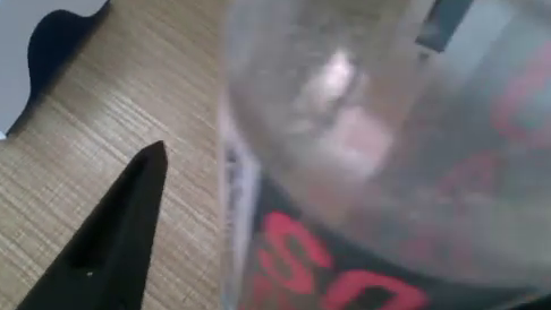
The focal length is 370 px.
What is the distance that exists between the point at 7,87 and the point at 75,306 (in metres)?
0.156

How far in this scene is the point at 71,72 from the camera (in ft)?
0.683

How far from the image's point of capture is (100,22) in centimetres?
22.3

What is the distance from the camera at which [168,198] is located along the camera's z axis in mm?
191

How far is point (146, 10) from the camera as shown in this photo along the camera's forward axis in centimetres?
23.2

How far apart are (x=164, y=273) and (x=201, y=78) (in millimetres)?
113

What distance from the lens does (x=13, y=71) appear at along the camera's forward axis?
0.174 m

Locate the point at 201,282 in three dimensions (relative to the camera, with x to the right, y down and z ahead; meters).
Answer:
(-0.037, 0.063, 0.179)

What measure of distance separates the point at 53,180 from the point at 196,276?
0.296 ft

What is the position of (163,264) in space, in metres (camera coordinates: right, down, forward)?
(-0.056, 0.055, 0.179)

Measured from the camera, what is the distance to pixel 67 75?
0.207 metres

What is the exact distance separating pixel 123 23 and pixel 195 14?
1.78 inches

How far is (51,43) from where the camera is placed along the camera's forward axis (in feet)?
0.630

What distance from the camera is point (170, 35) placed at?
8.96 inches

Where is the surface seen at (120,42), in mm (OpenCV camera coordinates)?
(-94, -68, 221)

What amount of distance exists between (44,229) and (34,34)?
3.88 inches

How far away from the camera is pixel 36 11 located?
177mm

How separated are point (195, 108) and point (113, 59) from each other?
58 millimetres
